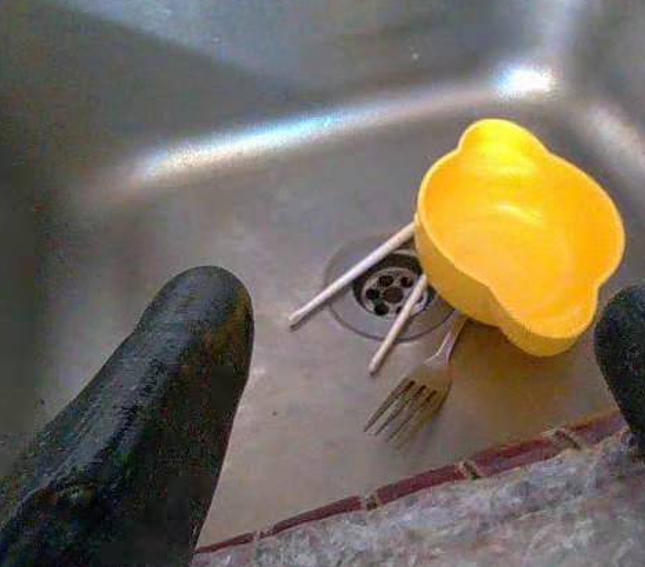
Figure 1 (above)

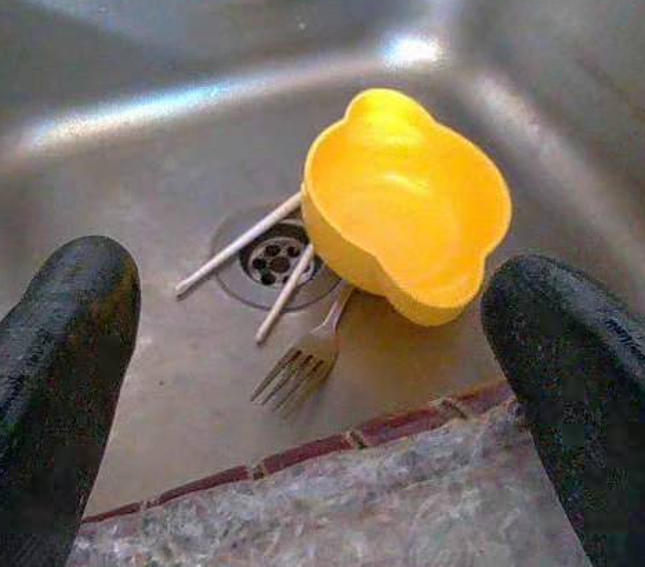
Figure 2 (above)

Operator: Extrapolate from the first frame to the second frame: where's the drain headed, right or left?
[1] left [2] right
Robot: [1]
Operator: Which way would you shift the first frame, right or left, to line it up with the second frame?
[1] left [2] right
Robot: [1]
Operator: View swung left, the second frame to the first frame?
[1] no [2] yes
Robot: [2]
